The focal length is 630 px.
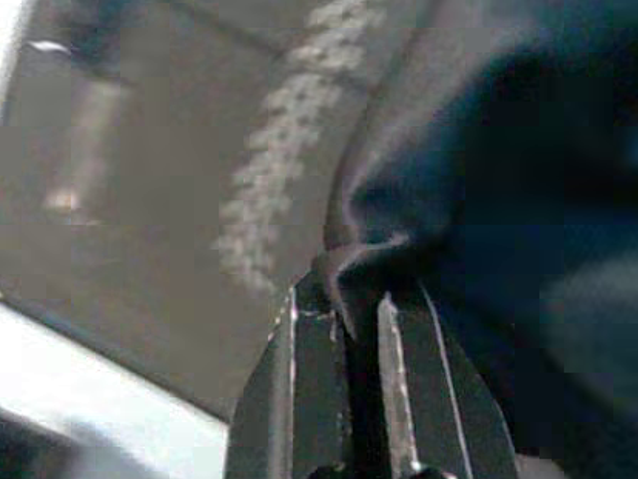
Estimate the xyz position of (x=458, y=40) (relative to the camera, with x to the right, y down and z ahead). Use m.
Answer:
(0.021, -0.031, 0.096)

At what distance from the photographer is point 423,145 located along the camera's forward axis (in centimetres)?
9.0

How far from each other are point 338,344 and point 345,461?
1.6 cm

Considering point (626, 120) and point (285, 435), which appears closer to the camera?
point (285, 435)

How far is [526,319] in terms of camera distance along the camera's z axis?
0.099m

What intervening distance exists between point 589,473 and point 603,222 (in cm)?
3.9

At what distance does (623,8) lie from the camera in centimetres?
9.5

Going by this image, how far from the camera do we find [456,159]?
91mm

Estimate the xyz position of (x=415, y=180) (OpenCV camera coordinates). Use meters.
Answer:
(0.013, -0.008, 0.089)

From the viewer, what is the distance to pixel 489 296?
0.099 meters

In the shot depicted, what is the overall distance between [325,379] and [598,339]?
4.7 centimetres

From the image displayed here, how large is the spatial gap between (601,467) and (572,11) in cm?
6.9

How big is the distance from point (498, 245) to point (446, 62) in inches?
1.16

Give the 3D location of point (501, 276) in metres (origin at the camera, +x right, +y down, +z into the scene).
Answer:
(0.028, 0.006, 0.100)

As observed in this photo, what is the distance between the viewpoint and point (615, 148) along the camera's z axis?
3.86 inches

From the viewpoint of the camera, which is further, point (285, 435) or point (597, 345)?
point (597, 345)

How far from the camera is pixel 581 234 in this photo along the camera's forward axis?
0.100 metres

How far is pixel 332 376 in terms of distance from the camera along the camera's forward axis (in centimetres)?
7.5

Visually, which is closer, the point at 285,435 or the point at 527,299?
the point at 285,435

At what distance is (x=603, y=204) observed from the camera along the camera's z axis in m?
0.100
